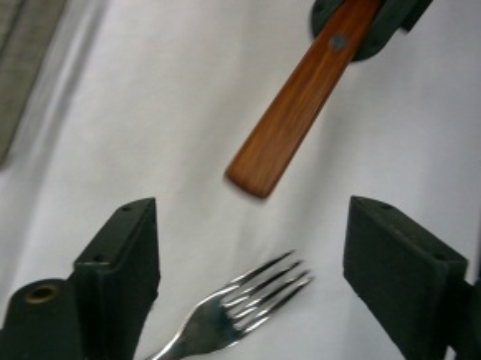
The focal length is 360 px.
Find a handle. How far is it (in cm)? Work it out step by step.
Pixel: (266, 152)
Edge pixels: (288, 80), (323, 102)
Size in the image = √((323 - 288)² + (102 - 80)²) = 41 px
True size ≈ 1.4 cm
Depth = focal length × true size / size in the image = 360 × 1.4 / 41 = 12.3 cm
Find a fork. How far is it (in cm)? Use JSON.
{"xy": [240, 306], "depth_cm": 16.5}
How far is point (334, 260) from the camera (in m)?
0.17
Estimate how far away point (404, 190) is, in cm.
17.3
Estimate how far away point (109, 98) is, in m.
0.20
